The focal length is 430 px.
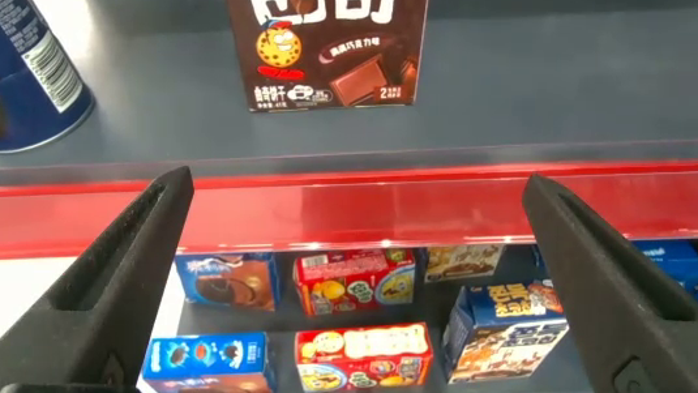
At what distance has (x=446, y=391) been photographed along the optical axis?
499mm

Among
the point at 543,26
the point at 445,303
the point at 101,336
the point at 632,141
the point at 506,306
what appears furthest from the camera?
the point at 445,303

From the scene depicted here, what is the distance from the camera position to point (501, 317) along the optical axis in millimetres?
417

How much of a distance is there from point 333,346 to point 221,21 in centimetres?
34.0

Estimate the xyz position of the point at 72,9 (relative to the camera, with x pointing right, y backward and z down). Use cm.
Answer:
(-21.8, -32.5, -14.7)

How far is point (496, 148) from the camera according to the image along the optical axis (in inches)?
8.33

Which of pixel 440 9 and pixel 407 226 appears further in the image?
pixel 440 9

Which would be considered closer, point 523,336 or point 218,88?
point 218,88

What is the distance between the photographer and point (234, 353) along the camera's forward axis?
45.5 centimetres

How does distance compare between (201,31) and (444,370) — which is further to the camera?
(444,370)

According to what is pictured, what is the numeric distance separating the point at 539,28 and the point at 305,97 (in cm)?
16.9

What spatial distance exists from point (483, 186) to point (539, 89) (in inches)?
2.97

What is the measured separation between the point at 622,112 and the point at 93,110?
29.0 centimetres

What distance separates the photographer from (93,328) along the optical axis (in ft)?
0.23

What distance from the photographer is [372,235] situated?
21.9 cm

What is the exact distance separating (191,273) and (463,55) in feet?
1.39

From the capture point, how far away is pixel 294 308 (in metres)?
0.57

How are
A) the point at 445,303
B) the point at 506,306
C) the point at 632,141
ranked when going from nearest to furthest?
the point at 632,141 < the point at 506,306 < the point at 445,303

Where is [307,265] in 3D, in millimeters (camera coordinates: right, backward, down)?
(-52, -524, 86)

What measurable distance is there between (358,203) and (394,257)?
327 mm

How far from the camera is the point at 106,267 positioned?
0.09 m

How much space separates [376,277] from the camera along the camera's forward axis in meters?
0.53

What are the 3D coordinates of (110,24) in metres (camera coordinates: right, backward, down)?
(-0.178, -0.309, -0.128)
